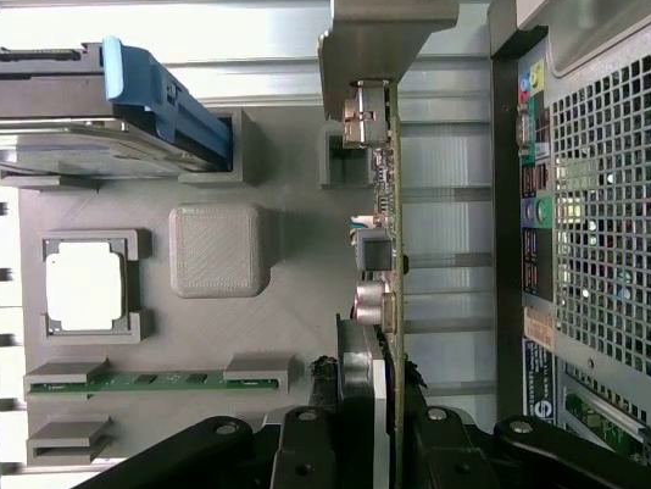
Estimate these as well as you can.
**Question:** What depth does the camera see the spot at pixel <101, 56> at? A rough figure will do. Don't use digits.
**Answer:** Thirteen centimetres

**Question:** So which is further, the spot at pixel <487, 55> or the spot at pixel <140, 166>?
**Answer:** The spot at pixel <487, 55>

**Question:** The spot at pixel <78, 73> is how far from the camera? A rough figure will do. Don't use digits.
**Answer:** Thirteen centimetres

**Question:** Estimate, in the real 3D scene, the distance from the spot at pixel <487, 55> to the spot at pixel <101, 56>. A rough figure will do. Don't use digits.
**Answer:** Twenty-two centimetres

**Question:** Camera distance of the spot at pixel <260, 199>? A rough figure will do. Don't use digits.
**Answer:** Twenty-eight centimetres

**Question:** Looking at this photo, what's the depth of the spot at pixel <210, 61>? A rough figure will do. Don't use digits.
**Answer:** Twenty-nine centimetres

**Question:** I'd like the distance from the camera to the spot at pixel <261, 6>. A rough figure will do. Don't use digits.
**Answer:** Twenty-eight centimetres

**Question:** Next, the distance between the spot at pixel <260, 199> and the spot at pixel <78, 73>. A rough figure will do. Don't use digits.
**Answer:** Fifteen centimetres

